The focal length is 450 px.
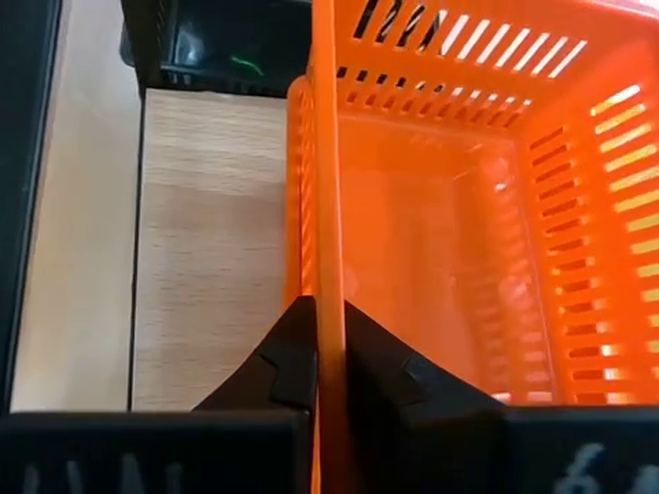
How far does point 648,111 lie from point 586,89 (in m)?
0.028

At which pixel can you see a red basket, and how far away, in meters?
(467, 206), 0.213 meters

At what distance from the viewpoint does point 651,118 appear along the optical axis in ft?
0.578

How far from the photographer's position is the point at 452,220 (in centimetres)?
20.9

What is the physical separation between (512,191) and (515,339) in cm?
7.1

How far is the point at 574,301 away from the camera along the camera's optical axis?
7.82 inches

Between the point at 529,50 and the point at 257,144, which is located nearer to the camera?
the point at 529,50

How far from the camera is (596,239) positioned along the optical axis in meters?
0.193

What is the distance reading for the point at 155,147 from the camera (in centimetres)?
22.1

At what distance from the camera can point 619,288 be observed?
0.183m

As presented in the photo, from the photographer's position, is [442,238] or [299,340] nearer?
[299,340]

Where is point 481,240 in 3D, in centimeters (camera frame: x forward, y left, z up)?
(21.0, -6.8, 0.3)

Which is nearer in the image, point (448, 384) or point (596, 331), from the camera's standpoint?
point (448, 384)

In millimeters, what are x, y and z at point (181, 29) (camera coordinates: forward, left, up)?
(247, 84, 124)

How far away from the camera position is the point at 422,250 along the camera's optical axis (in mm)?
200

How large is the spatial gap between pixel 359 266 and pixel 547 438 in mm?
153

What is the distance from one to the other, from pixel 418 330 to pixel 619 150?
0.106m

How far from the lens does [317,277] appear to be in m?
0.092
